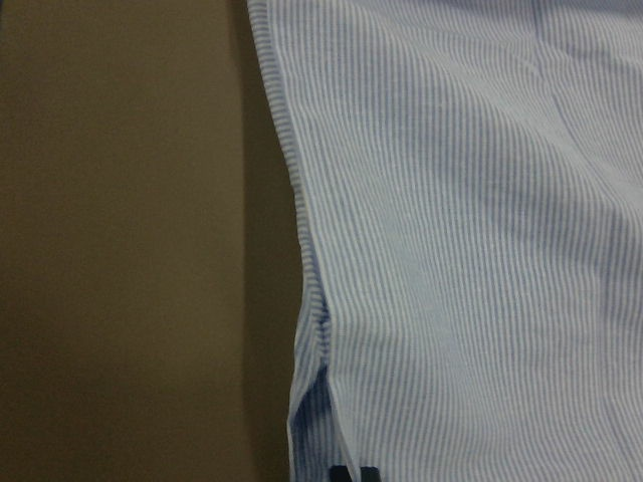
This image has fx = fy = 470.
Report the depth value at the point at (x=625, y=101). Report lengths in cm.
Estimated at 22.8 cm.
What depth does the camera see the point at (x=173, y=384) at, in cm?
Maybe 16.1 cm.
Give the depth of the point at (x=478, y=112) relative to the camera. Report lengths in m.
Somewhere near 0.192 m.
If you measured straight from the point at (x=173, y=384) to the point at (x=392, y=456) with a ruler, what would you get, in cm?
It's about 8.0 cm.
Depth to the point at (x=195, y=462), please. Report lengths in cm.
15.9 cm from the camera.
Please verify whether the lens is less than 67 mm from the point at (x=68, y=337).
nope
